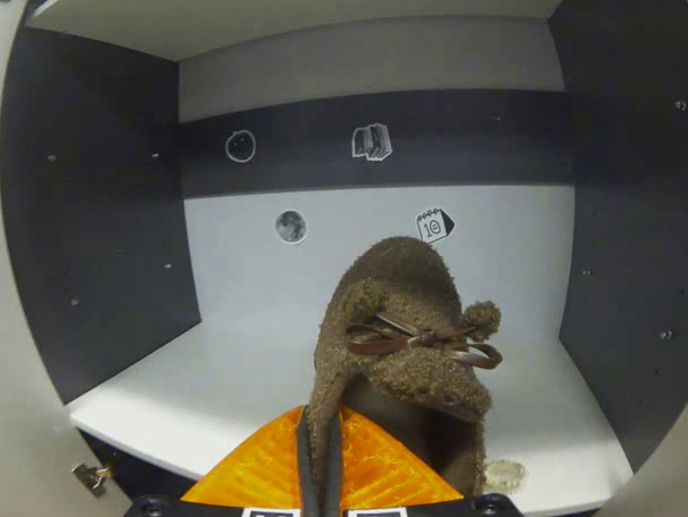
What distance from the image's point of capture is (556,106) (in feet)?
0.98

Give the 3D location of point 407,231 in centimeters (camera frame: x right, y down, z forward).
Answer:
(6.7, -3.2, 37.7)

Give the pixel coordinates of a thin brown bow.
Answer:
[403, 339]

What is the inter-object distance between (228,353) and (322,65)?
38.2cm

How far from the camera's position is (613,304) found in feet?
0.78

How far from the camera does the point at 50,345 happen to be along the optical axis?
0.24 meters

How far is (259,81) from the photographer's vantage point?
36.8 centimetres

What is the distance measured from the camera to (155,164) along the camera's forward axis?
387 millimetres

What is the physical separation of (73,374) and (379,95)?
0.45 meters

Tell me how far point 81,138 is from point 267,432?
35.0 centimetres

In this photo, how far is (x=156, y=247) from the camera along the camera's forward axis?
1.300 feet

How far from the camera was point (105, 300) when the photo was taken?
1.046 feet

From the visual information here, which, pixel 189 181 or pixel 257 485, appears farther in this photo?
pixel 189 181

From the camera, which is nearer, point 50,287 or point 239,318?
point 50,287

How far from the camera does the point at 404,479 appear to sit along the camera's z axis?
8.6 cm

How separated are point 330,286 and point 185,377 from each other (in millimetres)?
197

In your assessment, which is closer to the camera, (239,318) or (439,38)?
(439,38)

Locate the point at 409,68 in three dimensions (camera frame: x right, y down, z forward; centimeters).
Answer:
(7.2, -22.2, 32.7)
